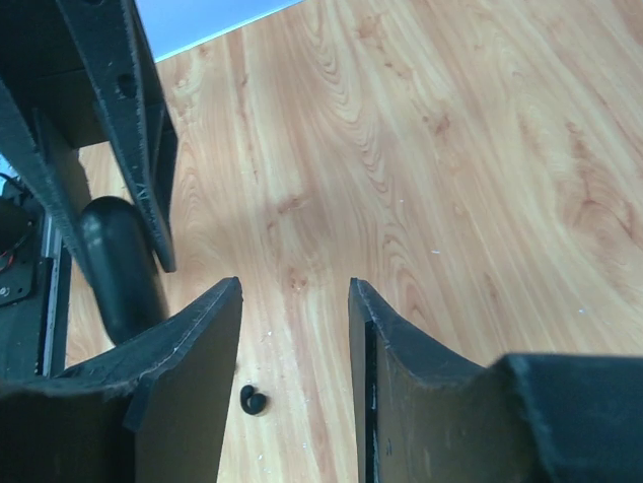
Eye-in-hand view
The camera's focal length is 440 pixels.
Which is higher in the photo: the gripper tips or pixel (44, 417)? the gripper tips
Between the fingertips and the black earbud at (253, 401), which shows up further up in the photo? the fingertips
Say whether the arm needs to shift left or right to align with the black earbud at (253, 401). left
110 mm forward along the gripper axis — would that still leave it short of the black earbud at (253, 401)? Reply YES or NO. NO
